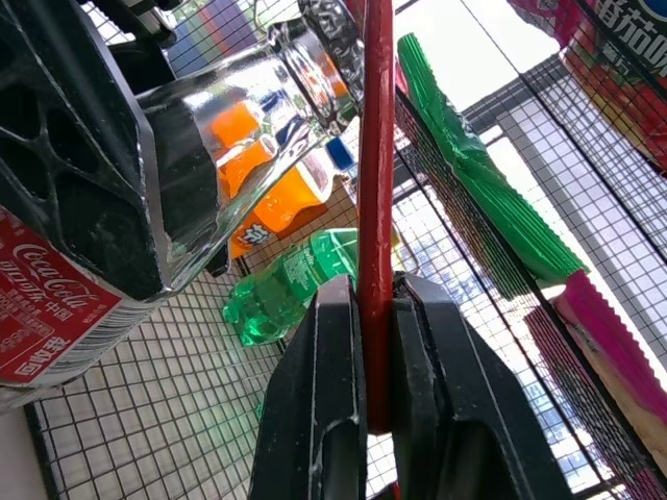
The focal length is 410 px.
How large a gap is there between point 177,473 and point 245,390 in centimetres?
10.3

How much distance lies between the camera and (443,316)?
7.6cm

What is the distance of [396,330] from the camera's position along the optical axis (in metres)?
0.075

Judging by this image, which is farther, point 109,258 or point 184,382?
point 184,382

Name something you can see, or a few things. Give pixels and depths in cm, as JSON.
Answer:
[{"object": "opener", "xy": [375, 197], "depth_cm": 7.8}]

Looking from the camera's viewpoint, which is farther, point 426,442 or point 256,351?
point 256,351

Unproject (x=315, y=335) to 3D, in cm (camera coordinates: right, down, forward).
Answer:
(-0.2, 1.5, 7.2)

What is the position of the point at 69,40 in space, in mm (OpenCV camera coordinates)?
(-39, -31, 60)

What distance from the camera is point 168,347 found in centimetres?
25.3

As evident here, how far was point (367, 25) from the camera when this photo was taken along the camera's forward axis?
0.085 m

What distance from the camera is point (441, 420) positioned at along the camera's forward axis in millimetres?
60

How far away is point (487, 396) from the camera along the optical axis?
0.203 feet

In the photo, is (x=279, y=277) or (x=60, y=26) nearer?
(x=60, y=26)

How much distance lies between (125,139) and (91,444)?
165 mm

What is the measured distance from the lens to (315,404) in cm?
6.1

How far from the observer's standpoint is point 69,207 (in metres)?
0.066

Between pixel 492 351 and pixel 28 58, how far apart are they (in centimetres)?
8.5

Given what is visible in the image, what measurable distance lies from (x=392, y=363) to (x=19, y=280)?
70 millimetres
